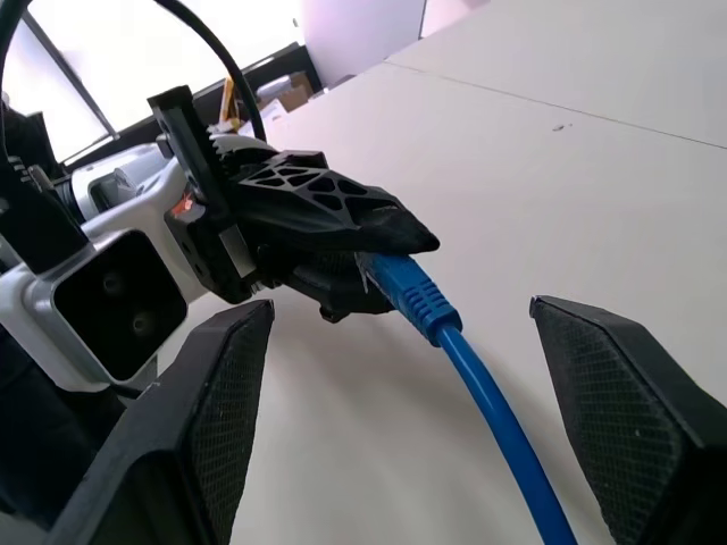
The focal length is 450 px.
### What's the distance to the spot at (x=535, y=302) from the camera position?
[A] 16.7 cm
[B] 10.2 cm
B

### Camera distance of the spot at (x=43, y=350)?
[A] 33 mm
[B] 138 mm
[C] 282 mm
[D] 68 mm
B

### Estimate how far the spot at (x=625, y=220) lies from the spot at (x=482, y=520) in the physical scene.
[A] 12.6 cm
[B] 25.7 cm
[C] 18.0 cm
C

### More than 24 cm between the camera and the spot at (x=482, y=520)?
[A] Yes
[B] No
B

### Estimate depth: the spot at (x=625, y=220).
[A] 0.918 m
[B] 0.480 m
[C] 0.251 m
C

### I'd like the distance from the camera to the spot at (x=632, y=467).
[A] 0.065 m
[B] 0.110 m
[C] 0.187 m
A

